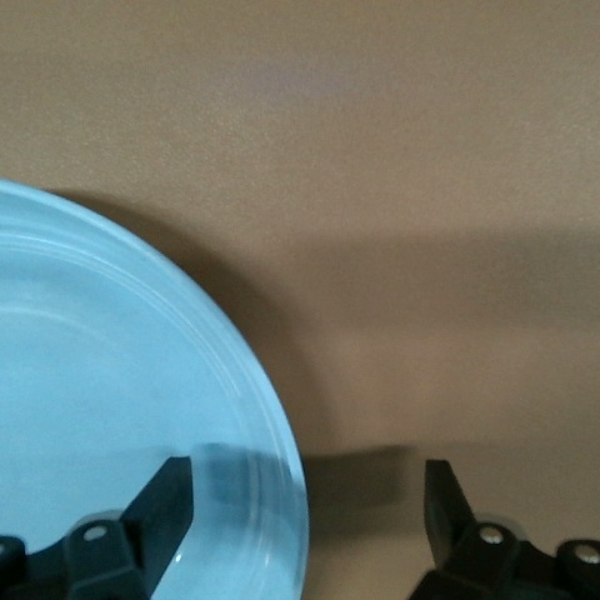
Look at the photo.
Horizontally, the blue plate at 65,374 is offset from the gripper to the left.
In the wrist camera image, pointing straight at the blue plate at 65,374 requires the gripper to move up.
